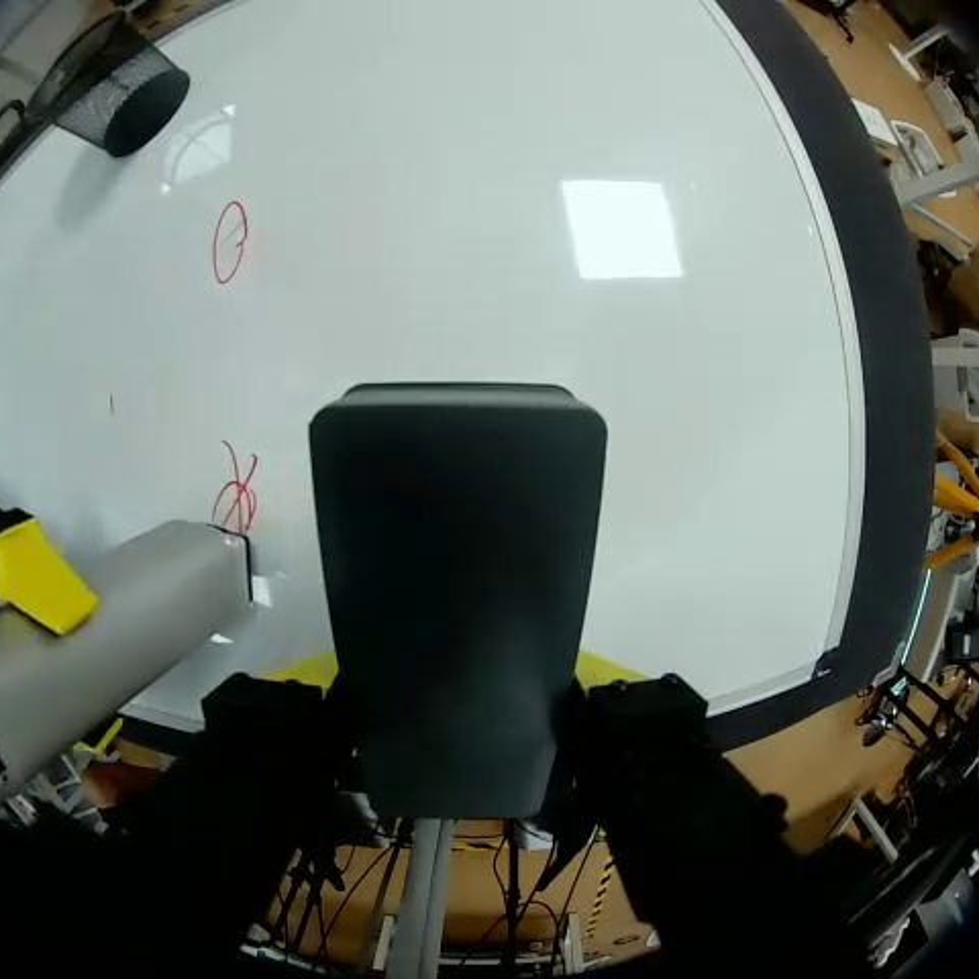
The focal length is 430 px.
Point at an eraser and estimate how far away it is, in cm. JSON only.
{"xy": [459, 580], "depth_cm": 7.6}
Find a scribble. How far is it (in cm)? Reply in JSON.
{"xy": [237, 496], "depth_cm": 20.6}
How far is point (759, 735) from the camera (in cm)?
21.4
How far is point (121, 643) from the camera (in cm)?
10.7
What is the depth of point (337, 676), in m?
0.090
